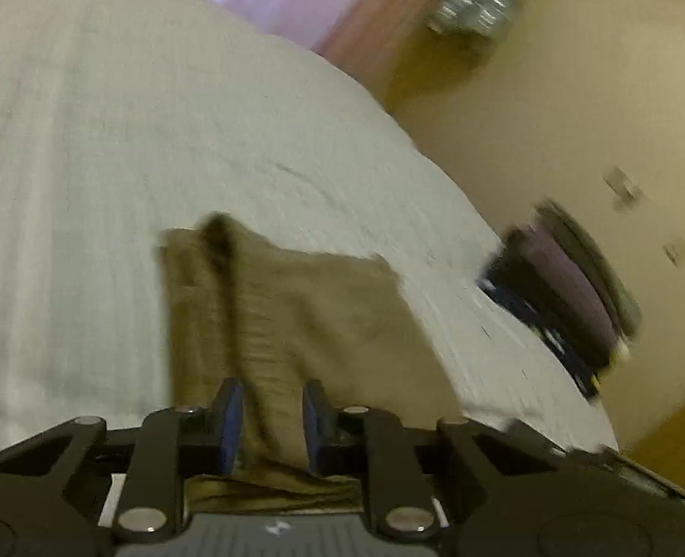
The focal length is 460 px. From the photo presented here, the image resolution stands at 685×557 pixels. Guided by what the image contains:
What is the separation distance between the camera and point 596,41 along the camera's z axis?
1.678m

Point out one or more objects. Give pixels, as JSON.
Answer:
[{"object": "folded olive-brown garment", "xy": [304, 316]}]

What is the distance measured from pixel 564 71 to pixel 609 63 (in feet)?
0.765

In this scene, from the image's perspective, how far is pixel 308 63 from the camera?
119.9cm

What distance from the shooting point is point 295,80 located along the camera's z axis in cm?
95.2

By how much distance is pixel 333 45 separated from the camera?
1.889m

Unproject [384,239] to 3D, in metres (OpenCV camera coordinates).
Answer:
(0.056, -0.052, 0.607)

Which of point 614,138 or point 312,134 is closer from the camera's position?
point 312,134

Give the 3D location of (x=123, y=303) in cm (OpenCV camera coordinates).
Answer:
(-11.4, 1.3, 22.2)

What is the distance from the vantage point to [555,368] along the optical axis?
2.212ft

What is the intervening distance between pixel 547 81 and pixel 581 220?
68.6 centimetres

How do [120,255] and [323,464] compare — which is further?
[120,255]

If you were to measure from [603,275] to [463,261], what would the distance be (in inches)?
9.96

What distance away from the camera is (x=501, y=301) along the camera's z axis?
73.8 cm

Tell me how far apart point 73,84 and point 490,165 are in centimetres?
193.7

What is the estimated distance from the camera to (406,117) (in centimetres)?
236.5

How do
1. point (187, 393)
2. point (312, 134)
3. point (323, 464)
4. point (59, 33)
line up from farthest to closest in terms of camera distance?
point (312, 134) → point (59, 33) → point (187, 393) → point (323, 464)

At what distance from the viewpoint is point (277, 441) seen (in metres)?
0.193
